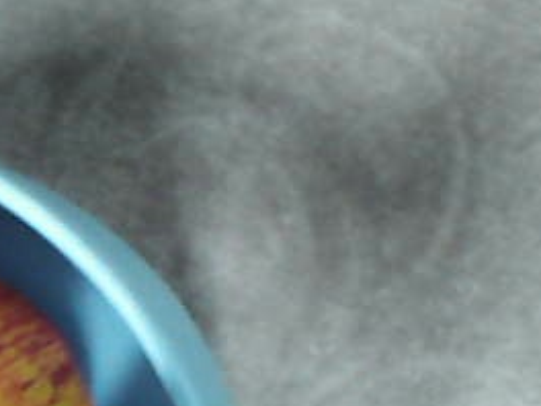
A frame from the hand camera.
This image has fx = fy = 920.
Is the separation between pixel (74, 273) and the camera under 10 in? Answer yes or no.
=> yes
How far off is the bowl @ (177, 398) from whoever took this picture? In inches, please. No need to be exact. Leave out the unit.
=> 4
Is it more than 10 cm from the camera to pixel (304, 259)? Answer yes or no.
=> yes
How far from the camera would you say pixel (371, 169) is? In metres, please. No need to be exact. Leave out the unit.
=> 0.16
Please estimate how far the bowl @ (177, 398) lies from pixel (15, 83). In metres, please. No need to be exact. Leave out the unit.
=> 0.09
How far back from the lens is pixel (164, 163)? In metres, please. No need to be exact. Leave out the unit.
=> 0.17
